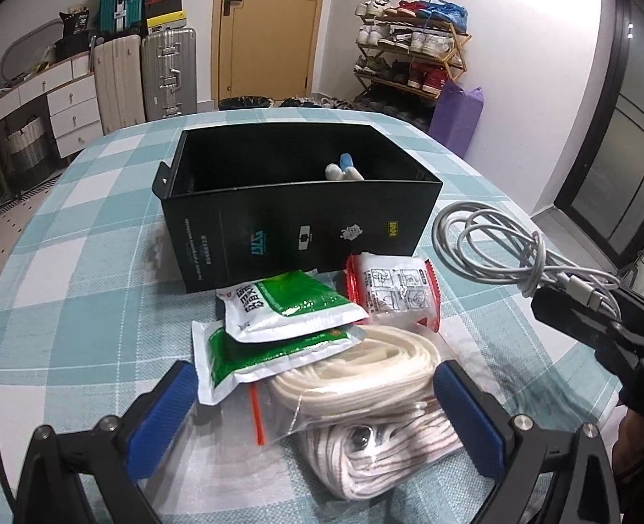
Q1. Depth reading at the black open box at 300,224?
(1) 9.5 centimetres
(2) 16.8 centimetres
A1. (2)

Q2. please estimate depth for the spot at 159,368
(1) 42.1 centimetres
(2) 7.7 centimetres
(3) 13.5 centimetres
(4) 23.8 centimetres
A2. (3)

Q3. I want to know how far the red-and-white sachet at 392,283 is from the camera.
(1) 17.9 centimetres
(2) 32.2 centimetres
(3) 10.0 centimetres
A3. (1)

Q4. Let me know whether the spot at 104,264 is farther from the camera than 40 centimetres.
(1) No
(2) Yes
A4. (1)

Q5. Find the distance between the spot at 355,131 and the camera.
(1) 4.5 centimetres
(2) 14.3 centimetres
(3) 25.5 centimetres
(4) 8.0 centimetres
A5. (3)

Q6. What's the camera's distance to the spot at 232,448?
(1) 11.1 centimetres
(2) 24.1 centimetres
(3) 52.3 centimetres
(4) 5.1 centimetres
A6. (1)

Q7. Camera-to-spot at 75,326 range?
(1) 6.9 centimetres
(2) 13.8 centimetres
A7. (2)

Q8. From the camera, how far is the spot at 544,273?
(1) 11.1 centimetres
(2) 22.0 centimetres
(3) 5.6 centimetres
A8. (1)

